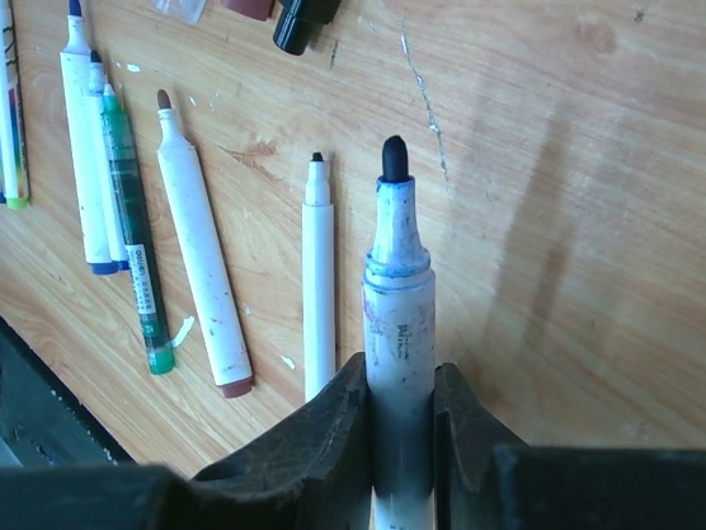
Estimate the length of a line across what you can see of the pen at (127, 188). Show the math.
True size ≈ 12.0 cm
Opposite edges: (107, 84), (164, 372)
Size in the image = sqrt((164 - 107)^2 + (372 - 84)^2) = 294 px
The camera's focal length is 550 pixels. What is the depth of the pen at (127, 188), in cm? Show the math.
Depth = focal length * true size / size in the image = 550 * 12.0 / 294 = 22.4 cm
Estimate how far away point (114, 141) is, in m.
0.211
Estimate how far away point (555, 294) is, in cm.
12.7
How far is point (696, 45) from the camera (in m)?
0.097
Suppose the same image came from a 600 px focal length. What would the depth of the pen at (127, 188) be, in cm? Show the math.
Depth = focal length * true size / size in the image = 600 * 12.0 / 294 = 24.5 cm
